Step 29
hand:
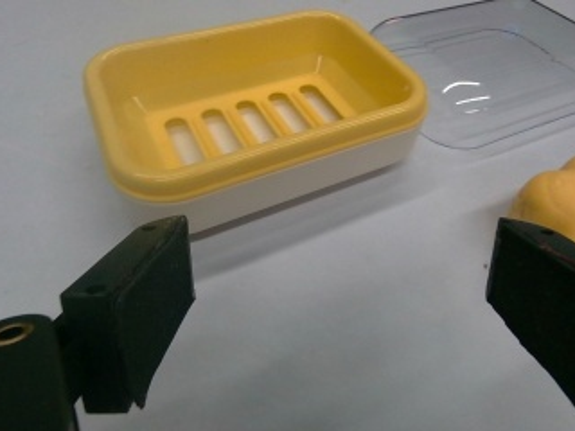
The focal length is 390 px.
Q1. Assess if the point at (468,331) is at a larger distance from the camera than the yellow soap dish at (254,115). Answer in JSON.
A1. {"value": false}

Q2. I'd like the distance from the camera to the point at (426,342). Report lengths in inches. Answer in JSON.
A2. {"value_in": 5.1}

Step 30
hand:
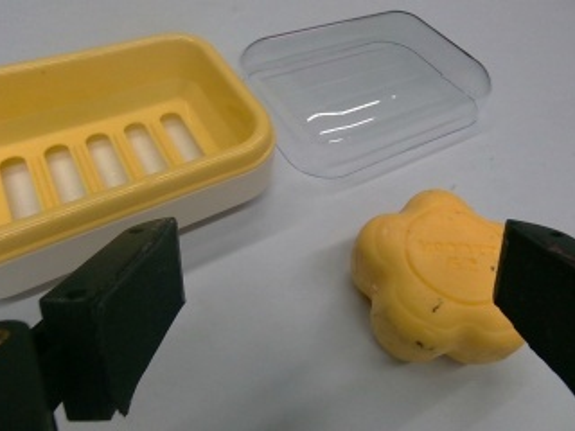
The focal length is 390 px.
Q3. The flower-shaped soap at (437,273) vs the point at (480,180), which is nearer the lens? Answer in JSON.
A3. {"value": "flower-shaped soap at (437,273)"}

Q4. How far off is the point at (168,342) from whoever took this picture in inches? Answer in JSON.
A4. {"value_in": 5.5}

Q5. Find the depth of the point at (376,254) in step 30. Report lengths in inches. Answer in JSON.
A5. {"value_in": 5.2}

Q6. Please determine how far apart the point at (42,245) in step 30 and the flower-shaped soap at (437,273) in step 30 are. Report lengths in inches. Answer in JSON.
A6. {"value_in": 5.0}

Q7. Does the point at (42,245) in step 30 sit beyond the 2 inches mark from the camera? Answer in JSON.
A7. {"value": true}

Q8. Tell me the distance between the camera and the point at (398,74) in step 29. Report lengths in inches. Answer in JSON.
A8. {"value_in": 6.6}

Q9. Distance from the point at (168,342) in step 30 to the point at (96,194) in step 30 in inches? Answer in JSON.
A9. {"value_in": 2.2}

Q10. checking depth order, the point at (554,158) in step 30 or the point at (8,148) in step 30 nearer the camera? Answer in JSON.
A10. {"value": "point at (8,148) in step 30"}

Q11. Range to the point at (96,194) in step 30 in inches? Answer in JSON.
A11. {"value_in": 5.1}

